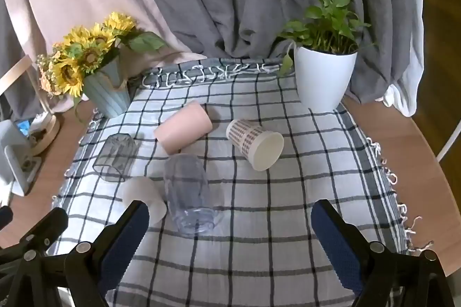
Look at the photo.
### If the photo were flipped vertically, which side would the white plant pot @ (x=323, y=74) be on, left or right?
right

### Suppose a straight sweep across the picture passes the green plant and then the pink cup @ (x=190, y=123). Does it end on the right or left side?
left

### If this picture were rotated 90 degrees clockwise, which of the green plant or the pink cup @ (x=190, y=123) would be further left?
the pink cup

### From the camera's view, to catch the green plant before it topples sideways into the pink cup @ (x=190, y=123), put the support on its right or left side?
left

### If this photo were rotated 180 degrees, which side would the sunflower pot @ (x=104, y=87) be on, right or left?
right

